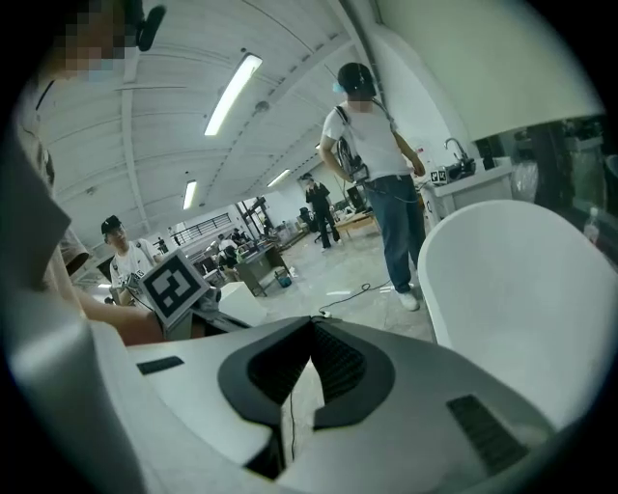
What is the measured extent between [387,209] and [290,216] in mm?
4243

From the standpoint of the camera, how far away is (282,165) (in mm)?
4419

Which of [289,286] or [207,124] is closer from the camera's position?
[207,124]

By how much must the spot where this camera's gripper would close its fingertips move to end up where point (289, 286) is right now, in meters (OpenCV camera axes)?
(-0.362, 0.654, 2.373)

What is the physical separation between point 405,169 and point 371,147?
25.1 centimetres

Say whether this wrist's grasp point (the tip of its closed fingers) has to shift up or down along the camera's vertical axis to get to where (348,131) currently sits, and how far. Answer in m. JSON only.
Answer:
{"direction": "up", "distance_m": 0.751}

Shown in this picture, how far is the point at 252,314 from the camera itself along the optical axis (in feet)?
5.814

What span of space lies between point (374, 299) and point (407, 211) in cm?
84.4

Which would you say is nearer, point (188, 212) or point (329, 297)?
point (329, 297)

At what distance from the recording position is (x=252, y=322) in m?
1.725

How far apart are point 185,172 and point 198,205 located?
5.828 feet

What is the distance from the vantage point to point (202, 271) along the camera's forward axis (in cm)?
395.4

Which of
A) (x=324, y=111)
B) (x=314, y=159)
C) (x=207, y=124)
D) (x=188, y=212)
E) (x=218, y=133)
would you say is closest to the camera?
(x=207, y=124)

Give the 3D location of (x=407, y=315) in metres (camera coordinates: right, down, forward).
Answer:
(0.724, 0.521, 0.916)

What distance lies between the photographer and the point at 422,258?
479 mm

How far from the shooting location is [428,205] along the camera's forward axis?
116.0 centimetres

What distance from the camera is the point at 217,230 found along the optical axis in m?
4.355

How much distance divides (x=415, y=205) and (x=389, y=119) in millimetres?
619

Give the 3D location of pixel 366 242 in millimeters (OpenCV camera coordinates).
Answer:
(1031, -55, 2581)

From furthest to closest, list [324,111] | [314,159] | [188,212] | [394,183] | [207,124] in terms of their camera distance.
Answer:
[314,159], [188,212], [324,111], [207,124], [394,183]

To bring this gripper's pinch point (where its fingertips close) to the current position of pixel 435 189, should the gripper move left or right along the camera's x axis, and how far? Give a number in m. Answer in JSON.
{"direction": "right", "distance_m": 0.688}

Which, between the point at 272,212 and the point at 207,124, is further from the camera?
the point at 272,212

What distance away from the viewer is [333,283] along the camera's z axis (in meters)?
1.887

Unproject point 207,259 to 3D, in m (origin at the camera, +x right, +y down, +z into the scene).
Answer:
(-3.326, 0.434, 4.126)

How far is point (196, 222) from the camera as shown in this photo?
13.223 ft

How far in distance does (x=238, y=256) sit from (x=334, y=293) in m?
1.874

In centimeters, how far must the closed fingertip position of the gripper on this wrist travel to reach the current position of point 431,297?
45.0
